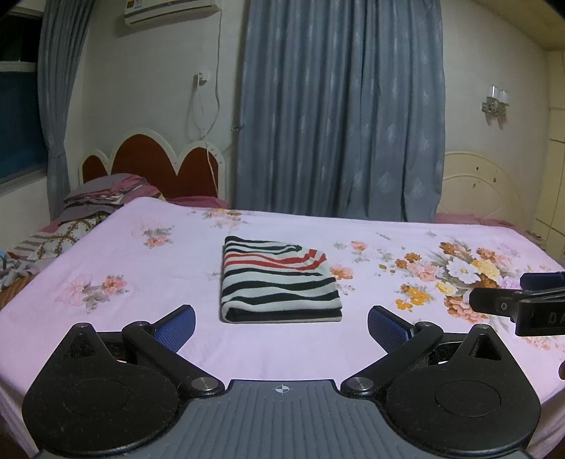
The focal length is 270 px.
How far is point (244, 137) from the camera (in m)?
1.778
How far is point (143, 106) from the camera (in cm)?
170.2
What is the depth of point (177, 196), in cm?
190.9
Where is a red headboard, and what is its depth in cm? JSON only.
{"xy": [152, 170], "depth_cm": 183.9}
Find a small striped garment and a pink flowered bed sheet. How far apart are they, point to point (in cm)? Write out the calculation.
Small striped garment: at (279, 281), depth ≈ 49.8 cm
Pink flowered bed sheet: at (148, 300), depth ≈ 45.6 cm
Difference in the image plane ≈ 25.5 cm
Depth difference = 49.8 − 45.6 = 4.2 cm
Straight-line distance = √(difference in the image plane² + depth difference²) = √(25.5² + 4.2²) = 25.8 cm
